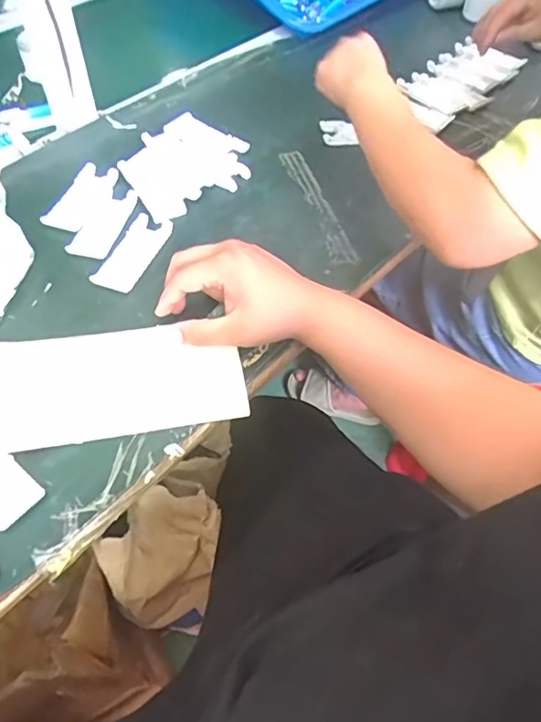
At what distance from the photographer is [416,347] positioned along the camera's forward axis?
18.59 inches

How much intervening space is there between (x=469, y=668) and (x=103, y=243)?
0.49 m

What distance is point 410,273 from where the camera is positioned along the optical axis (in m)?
0.93

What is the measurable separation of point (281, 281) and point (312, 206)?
18.3cm

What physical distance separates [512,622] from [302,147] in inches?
22.81

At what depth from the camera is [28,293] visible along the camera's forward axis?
536mm

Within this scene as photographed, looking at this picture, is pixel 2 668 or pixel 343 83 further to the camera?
pixel 2 668

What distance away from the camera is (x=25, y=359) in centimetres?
48.7

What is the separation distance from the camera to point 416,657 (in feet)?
0.99

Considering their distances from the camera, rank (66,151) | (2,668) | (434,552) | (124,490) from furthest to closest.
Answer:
(2,668) > (66,151) > (124,490) > (434,552)

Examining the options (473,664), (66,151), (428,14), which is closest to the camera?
(473,664)

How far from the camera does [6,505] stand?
1.336 feet

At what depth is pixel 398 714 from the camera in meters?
0.28

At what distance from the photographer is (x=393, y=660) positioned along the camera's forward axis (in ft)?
1.02

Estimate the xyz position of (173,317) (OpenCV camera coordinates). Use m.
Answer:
(-0.092, -0.041, 0.518)

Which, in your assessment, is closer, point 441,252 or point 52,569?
point 52,569

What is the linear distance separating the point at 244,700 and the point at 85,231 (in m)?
0.46

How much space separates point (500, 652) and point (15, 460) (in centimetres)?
35.9

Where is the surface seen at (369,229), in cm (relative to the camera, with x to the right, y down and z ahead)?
(10.8, -14.2, 59.1)

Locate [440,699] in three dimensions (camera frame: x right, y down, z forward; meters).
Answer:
(0.085, 0.168, 0.271)

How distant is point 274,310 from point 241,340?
38mm

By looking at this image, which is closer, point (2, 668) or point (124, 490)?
point (124, 490)

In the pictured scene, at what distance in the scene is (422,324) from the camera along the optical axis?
39.63 inches
